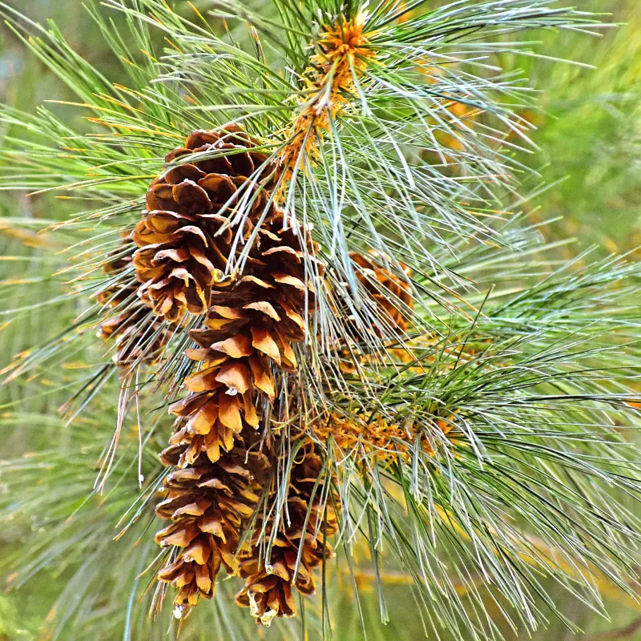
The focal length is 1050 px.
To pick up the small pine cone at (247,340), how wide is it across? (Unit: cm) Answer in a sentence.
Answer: I'd put it at 4.6 cm.
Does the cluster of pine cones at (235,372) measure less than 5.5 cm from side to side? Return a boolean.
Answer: False
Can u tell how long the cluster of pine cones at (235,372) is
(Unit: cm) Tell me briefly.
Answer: 23.2 cm.
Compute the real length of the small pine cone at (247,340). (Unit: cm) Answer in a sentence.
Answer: I make the small pine cone at (247,340) about 12.0 cm.
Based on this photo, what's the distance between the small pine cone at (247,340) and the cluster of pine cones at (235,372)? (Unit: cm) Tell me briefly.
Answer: Approximately 1.6 cm.
